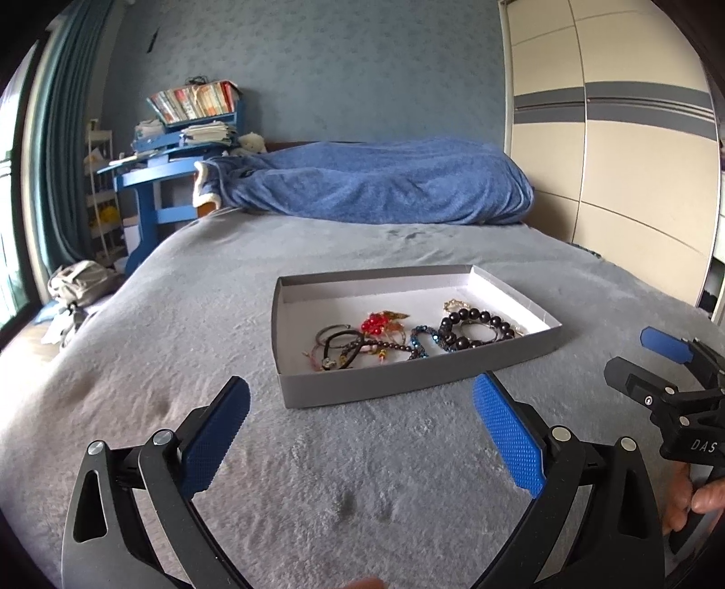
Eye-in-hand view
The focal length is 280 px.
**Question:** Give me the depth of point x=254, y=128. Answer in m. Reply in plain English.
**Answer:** Looking through the camera, point x=254, y=128 is about 1.44 m away.

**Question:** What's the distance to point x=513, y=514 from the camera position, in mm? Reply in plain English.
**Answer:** Point x=513, y=514 sits 111 mm from the camera.

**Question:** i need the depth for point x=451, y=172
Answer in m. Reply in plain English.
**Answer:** Relative to the camera, point x=451, y=172 sits at a depth of 1.02 m.

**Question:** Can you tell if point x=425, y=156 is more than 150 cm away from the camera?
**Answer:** no

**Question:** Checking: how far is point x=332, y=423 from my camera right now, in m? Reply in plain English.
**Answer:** In this image, the depth of point x=332, y=423 is roughly 0.19 m.

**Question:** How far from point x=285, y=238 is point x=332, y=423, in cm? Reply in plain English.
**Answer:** The distance separating point x=332, y=423 and point x=285, y=238 is roughly 55 cm.

